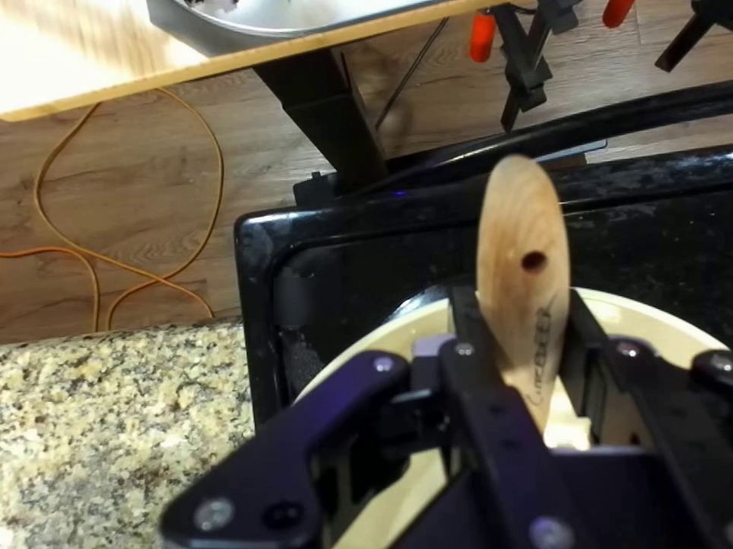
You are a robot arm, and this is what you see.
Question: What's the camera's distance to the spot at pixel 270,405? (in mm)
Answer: 342 millimeters

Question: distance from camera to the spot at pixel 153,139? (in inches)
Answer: 53 inches

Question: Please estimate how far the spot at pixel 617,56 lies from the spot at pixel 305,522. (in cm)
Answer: 137 centimeters

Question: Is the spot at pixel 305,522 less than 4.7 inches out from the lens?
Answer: Yes

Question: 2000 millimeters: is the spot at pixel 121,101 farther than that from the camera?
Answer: No

